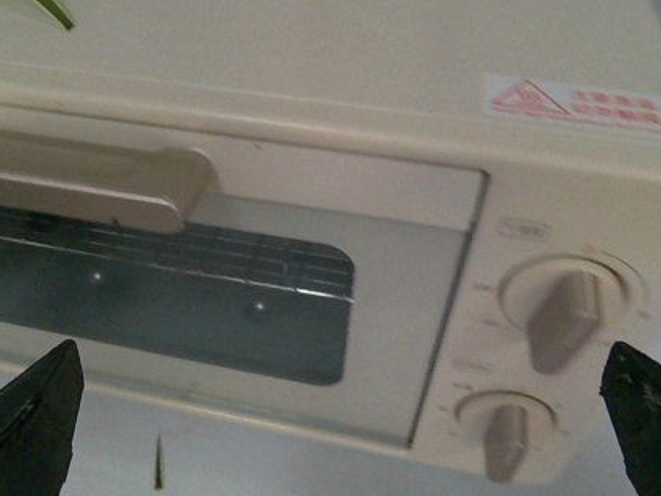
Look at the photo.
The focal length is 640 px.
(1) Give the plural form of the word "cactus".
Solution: Cacti or cactuses
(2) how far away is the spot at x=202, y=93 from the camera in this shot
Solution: roughly 188 millimetres
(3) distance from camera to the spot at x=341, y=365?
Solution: roughly 265 millimetres
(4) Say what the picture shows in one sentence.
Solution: The picture shows a beige toaster oven with a closed door, seen from above at a tilt between two dark gripper fingers.
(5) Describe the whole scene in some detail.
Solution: A beige toaster oven sits on a pale surface, with a wide handle and a glass window on its door and two knobs on the right side. A wire rack is visible through the window, and a sticker with red markings is on top. Dark gripper fingers show at the lower left and right edges, and small green pieces lie at the top left and near the bottom.
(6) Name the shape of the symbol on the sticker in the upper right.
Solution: A triangle
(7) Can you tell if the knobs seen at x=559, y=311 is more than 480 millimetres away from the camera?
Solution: no
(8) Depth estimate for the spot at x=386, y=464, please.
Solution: roughly 338 millimetres
